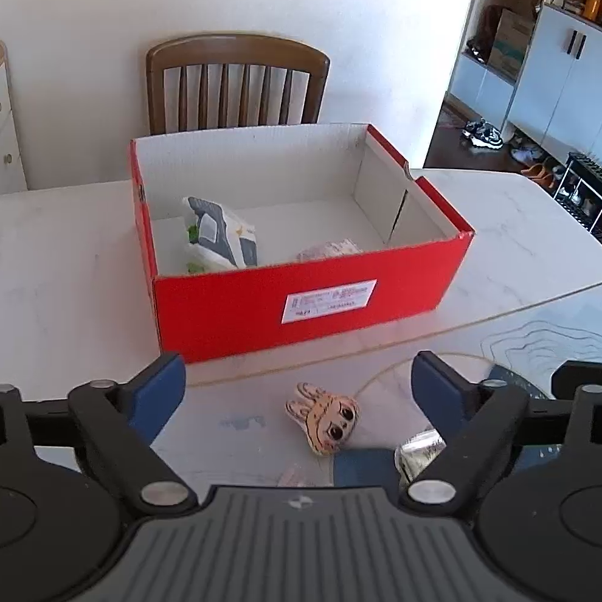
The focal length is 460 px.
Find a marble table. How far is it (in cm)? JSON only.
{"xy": [0, 271], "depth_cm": 40.8}
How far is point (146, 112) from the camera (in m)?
1.114
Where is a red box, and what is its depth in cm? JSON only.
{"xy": [304, 295], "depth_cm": 35.2}
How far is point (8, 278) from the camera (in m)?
0.403
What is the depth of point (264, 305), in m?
0.343
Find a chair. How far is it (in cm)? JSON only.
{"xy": [238, 83], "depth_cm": 110.8}
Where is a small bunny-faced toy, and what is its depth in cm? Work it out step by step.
Location: (324, 424)
Edge pixels: (289, 399), (350, 435)
Apparent size = √((350 − 289)² + (435 − 399)²) = 71 px
True size ≈ 5.3 cm
Depth = focal length × true size ÷ apparent size = 460 × 5.3 ÷ 71 = 34.3 cm
